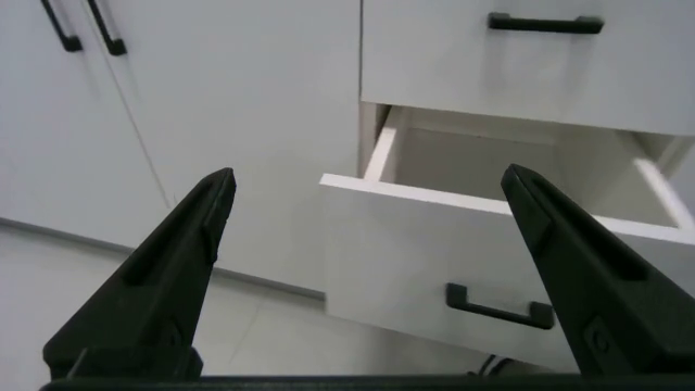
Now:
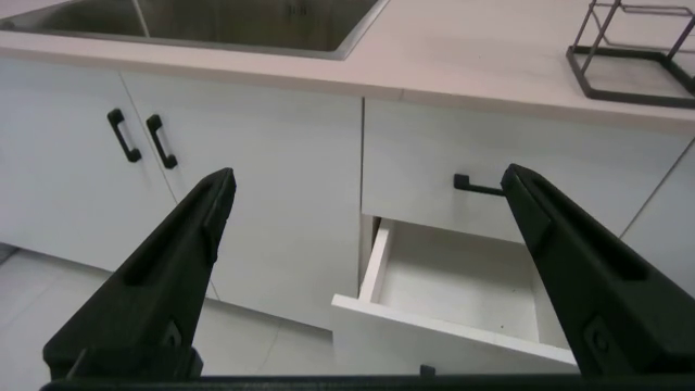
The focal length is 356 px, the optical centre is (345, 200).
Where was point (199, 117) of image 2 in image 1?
out of view
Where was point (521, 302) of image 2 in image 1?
hidden
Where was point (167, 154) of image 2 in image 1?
[113, 38]
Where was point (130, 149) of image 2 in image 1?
[67, 35]
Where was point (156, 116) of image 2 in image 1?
out of view
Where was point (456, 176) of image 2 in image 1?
[491, 15]
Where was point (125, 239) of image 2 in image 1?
[77, 181]
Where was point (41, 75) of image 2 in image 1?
out of view
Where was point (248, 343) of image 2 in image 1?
[226, 315]
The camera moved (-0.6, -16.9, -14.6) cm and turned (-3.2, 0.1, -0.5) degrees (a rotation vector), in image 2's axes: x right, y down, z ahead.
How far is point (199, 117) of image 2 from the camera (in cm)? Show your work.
Match in image 1: out of view, so can't triangulate
Depth: about 53.3 cm
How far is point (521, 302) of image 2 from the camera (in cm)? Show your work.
Match in image 1: hidden, so can't triangulate
Depth: about 64.5 cm
